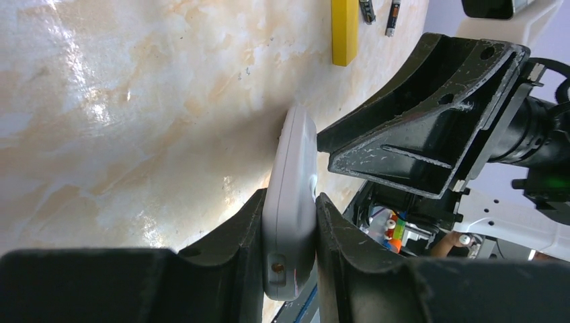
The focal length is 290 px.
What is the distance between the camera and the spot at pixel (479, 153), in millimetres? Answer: About 186 millimetres.
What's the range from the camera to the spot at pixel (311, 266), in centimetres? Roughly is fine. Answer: About 12 centimetres.
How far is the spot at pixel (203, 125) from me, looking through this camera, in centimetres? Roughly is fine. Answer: About 15 centimetres.
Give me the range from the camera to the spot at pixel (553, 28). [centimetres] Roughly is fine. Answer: About 54 centimetres.
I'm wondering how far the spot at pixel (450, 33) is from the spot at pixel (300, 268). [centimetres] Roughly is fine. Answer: About 70 centimetres.
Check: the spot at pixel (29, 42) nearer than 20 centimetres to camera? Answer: Yes.
